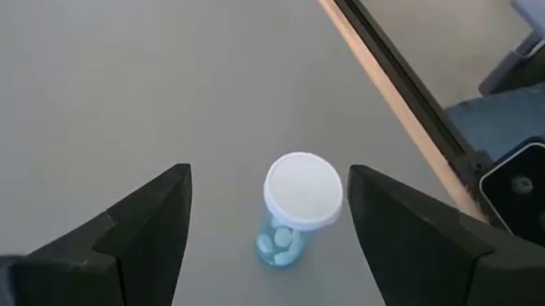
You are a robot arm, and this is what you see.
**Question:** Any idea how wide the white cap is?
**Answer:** Roughly 26 millimetres

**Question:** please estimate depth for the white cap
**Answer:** Roughly 123 millimetres

